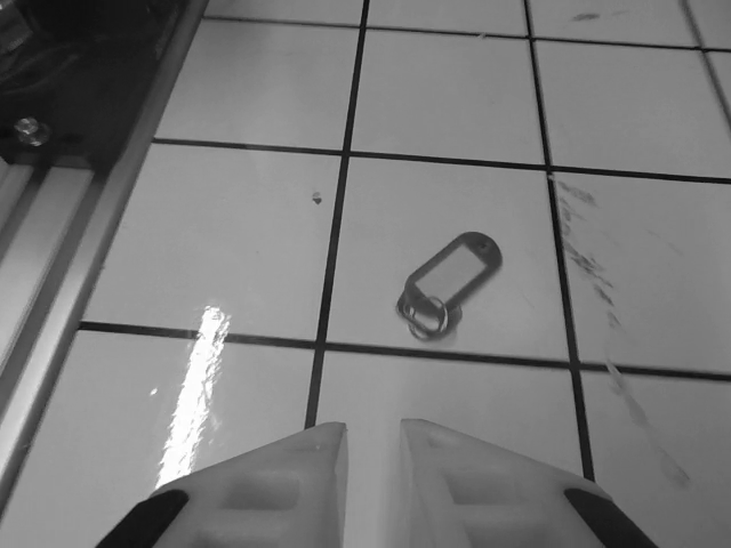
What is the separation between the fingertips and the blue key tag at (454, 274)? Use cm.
11.1 cm.

